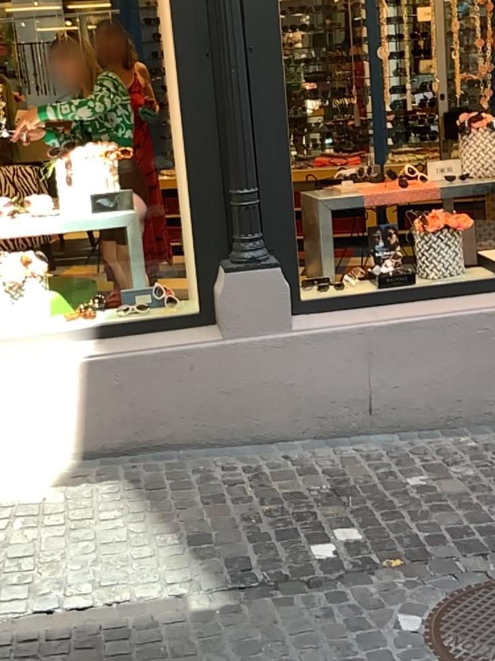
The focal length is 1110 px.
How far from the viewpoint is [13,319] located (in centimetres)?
476

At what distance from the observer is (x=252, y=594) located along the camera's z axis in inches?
141

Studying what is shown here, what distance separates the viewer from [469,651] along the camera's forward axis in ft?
10.3

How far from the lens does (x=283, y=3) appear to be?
4.84m

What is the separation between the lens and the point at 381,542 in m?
3.91

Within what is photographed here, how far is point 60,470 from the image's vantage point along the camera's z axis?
468 centimetres

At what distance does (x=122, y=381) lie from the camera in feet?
15.5

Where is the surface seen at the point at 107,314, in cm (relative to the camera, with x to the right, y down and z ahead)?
(-61, -7, 491)

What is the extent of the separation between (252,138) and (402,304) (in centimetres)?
100

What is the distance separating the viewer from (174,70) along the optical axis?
459 centimetres

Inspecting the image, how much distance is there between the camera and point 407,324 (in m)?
4.84

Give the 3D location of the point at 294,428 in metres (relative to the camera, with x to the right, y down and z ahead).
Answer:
(0.21, 0.43, 4.92)

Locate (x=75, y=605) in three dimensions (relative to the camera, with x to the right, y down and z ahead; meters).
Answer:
(-0.53, 0.85, 3.57)
